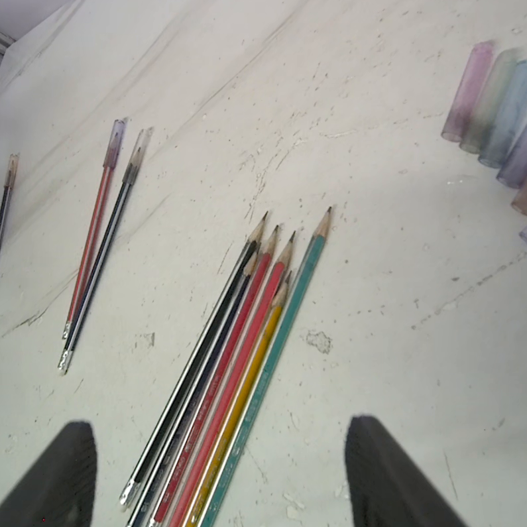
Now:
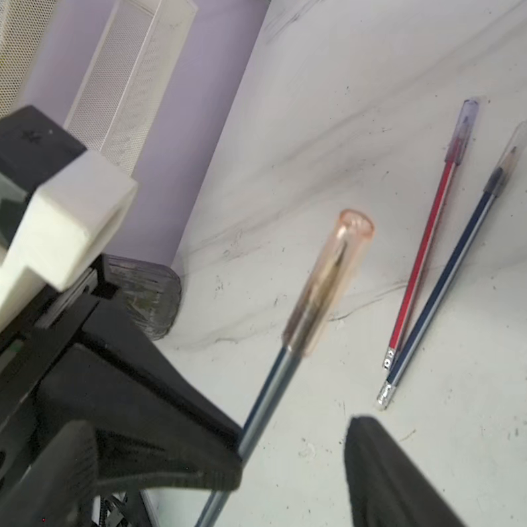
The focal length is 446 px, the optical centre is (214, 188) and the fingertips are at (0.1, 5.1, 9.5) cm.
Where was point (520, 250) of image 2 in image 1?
[141, 218]
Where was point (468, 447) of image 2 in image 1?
[111, 371]
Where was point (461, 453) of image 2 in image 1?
[107, 378]
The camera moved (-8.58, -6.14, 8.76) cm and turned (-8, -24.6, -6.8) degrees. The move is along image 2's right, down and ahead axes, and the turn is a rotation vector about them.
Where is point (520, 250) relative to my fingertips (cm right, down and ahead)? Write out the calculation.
Match in image 1: (141, 218)
Lens distortion: small
With the camera's turn undone = (141, 218) rotated by (8, 24.6, 6.8) degrees = (337, 157)
Parallax in x = 337 - 520 = -183 px
Pixels from centre = 337 - 214 = 123 px
Depth = (focal length × move right - pixels from centre × move ahead) / parallax = (446 × (-8.58) - 123 × 8.76) / (-183) = (-3826.68 - 1077.48) / (-183) = -4904.16 / (-183) = 26.8 cm
Right of the camera ≈ 18.4 cm
Down from the camera ≈ 3.5 cm
Offset = (right, down, depth) - fingertips = (18.4, 3.5, 26.8) - (0.1, 5.1, 9.5) = (18.3, -1.6, 17.3) cm
Is that point where the fingertips would close? no
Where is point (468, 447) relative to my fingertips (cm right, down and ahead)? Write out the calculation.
Match in image 1: (111, 371)
Lens distortion: small
With the camera's turn undone = (111, 371) rotated by (8, 24.6, 6.8) degrees = (289, 298)
Parallax in x = 289 - 468 = -179 px
Pixels from centre = 289 - 214 = 75 px
Depth = (focal length × move right - pixels from centre × move ahead) / parallax = (446 × (-8.58) - 75 × 8.76) / (-179) = (-3826.68 - 657) / (-179) = -4483.68 / (-179) = 25.0 cm
Right of the camera ≈ 14.3 cm
Down from the camera ≈ 13.5 cm
Offset = (right, down, depth) - fingertips = (14.3, 13.5, 25.0) - (0.1, 5.1, 9.5) = (14.2, 8.4, 15.5) cm
Is that point where the fingertips would close? no
